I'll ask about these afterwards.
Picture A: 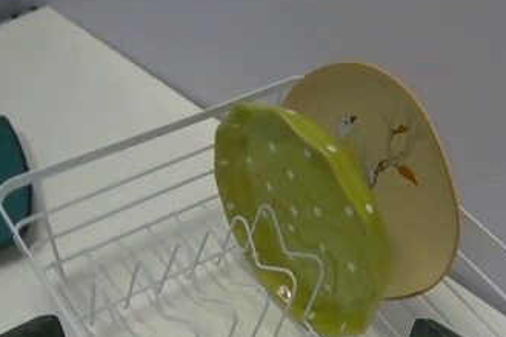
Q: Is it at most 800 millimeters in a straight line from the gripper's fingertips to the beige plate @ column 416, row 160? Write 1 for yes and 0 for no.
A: 1
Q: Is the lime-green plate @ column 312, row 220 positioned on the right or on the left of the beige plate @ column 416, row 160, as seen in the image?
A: left
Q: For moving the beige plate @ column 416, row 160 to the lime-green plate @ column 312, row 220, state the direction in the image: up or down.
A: down
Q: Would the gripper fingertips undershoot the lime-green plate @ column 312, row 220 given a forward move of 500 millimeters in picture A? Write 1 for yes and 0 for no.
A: 0
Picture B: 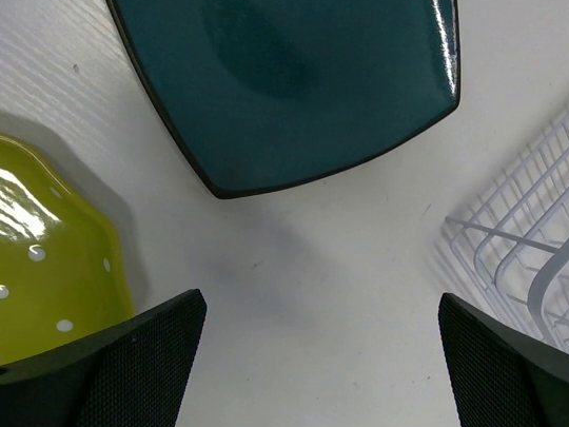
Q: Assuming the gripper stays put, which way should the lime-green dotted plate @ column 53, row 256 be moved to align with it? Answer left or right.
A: right
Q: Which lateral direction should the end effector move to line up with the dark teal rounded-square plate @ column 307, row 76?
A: left
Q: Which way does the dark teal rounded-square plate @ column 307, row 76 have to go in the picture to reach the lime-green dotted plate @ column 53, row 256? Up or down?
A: down
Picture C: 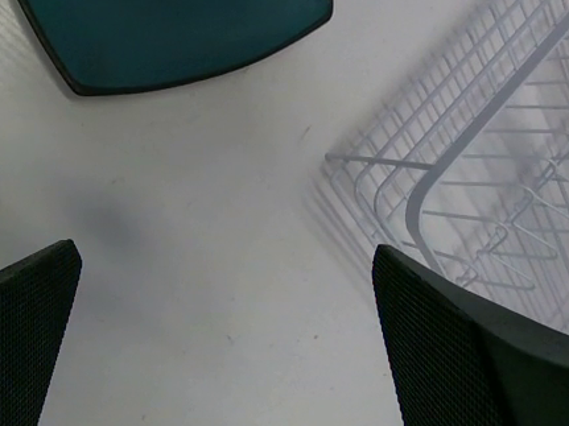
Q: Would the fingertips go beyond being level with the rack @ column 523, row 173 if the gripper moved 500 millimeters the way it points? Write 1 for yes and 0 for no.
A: 1
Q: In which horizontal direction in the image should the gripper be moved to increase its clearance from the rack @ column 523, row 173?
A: left
